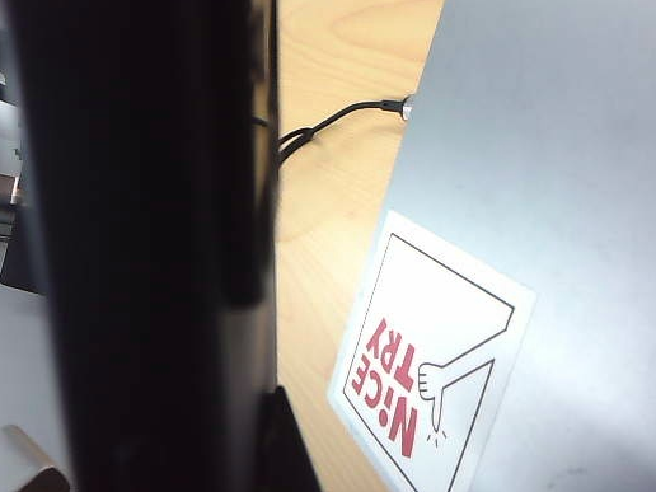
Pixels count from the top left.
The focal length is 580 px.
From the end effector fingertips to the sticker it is 13.0 centimetres.
